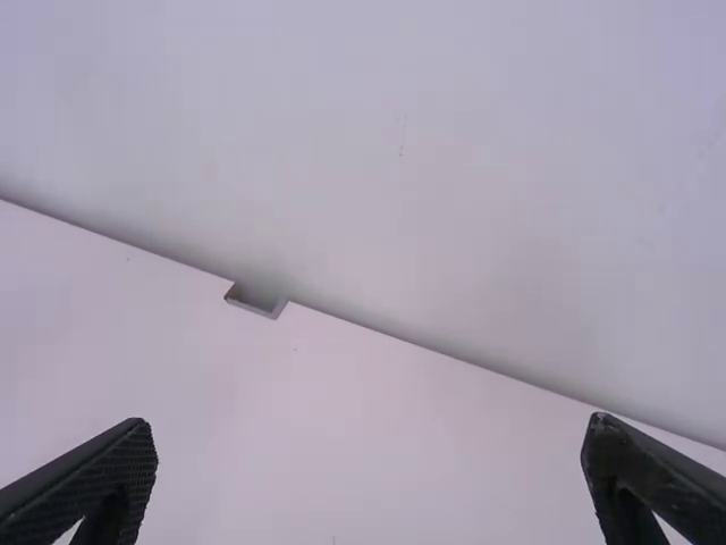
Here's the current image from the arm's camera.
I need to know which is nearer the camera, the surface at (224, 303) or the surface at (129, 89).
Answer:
the surface at (129, 89)
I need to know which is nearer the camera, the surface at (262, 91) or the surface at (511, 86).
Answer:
the surface at (511, 86)
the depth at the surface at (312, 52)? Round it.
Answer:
13 inches
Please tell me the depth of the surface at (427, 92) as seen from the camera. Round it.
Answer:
13 inches
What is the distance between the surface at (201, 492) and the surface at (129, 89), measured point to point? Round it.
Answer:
14 inches
